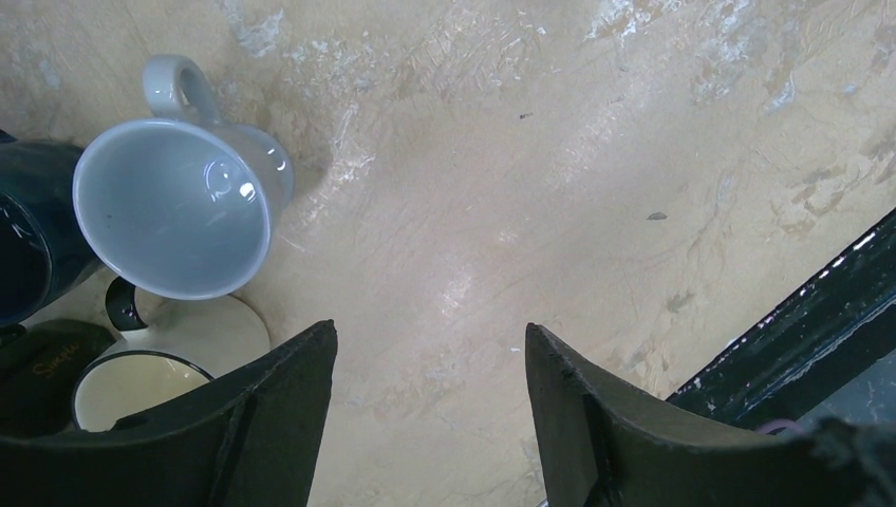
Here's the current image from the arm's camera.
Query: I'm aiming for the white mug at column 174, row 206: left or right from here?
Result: left
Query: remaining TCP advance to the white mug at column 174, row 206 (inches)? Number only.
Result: 3.8
